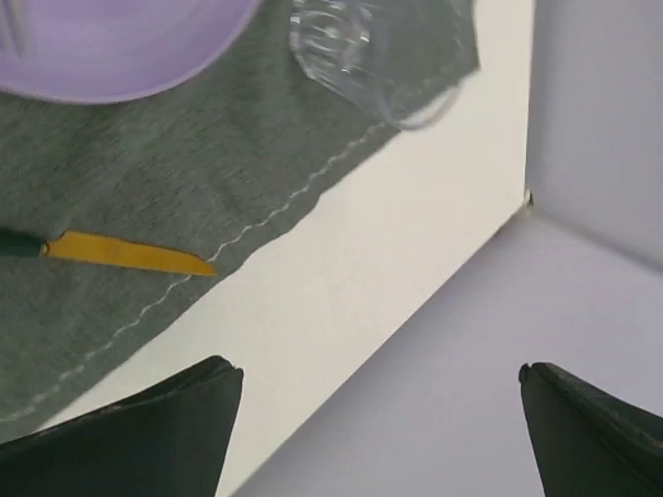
Current distance from fingertips to the thin silvery utensil @ 6,25?
Answer: 220 millimetres
fingertips to the knife under 500 millimetres?
Answer: yep
Which direction and how far sideways to align the fingertips with the green handle?
Answer: 194 millimetres left
what's the forward distance to the green handle from the fingertips along the gripper's pointing direction
Answer: 105 millimetres
